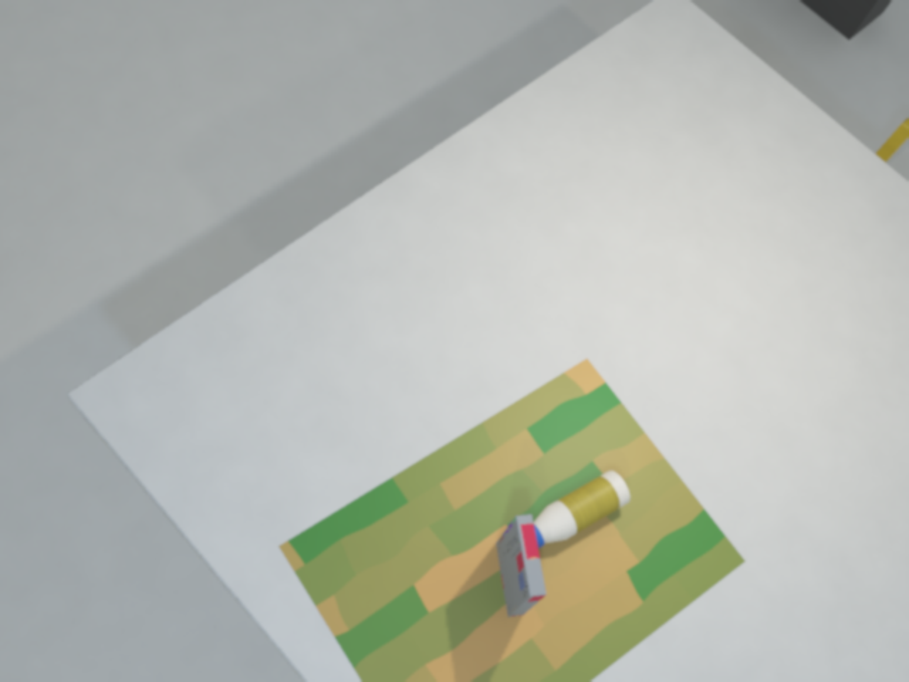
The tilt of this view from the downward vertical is 28 deg.
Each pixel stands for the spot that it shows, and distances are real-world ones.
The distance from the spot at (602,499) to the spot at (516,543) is 5.8 inches.
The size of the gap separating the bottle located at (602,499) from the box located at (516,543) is 0.5 inches.
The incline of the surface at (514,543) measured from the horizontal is 89 deg.
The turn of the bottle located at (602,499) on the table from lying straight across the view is 31 deg.
